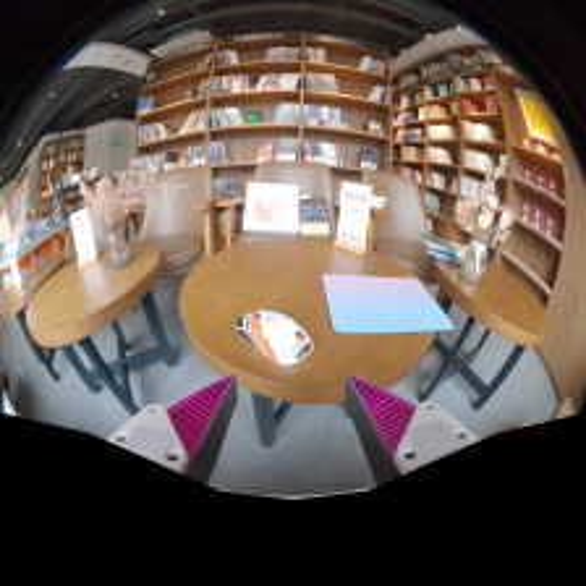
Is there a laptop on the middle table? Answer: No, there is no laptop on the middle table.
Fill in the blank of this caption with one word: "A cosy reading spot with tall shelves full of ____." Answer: Books
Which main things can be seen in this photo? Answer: There are wooden tables, chairs, bookshelves, vases of dried flowers, a computer mouse, a pink and blue mat, some display signs and two gripper fingers.
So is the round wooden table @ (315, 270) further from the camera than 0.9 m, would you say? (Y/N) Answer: N
